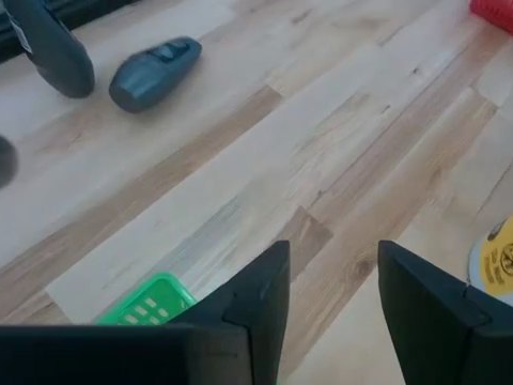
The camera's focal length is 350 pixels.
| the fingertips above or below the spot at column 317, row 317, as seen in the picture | above |
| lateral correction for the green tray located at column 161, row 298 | left |
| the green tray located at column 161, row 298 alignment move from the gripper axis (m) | 0.103 left, 0.080 down |
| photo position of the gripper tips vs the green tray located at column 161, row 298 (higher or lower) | higher |
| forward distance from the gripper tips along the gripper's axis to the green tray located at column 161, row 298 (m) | 0.086 |
